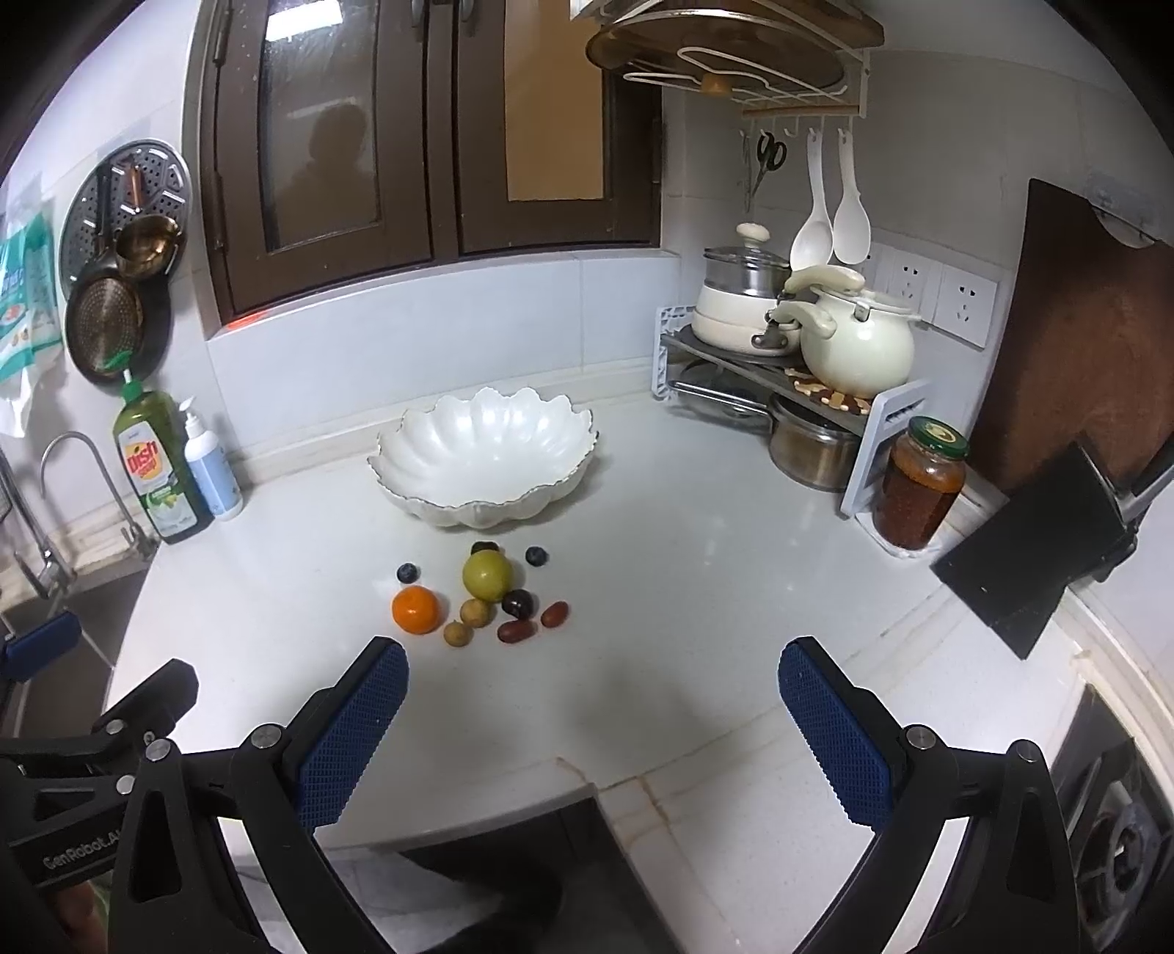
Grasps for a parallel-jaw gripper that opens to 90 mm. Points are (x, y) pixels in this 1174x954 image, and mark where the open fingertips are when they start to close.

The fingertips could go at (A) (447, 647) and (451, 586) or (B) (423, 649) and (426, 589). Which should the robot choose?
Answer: B

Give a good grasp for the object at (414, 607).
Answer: [[389, 616], [450, 619]]

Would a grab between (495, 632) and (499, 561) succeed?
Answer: Yes

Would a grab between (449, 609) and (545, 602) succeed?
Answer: Yes

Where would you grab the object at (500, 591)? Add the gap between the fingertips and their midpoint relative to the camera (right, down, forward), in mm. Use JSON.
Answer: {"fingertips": [[453, 602], [543, 594]], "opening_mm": 85, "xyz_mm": [-88, 86, 402]}

